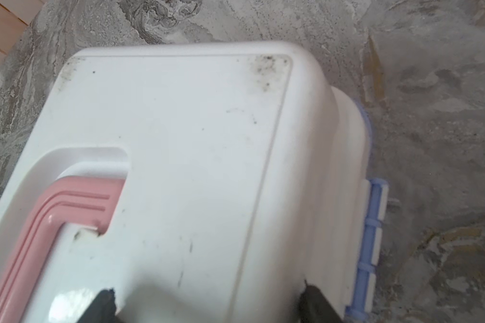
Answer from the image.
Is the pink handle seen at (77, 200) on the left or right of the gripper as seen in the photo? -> left
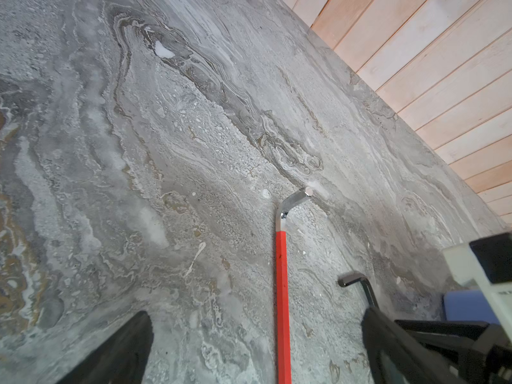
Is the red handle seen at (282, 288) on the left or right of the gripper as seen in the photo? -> right
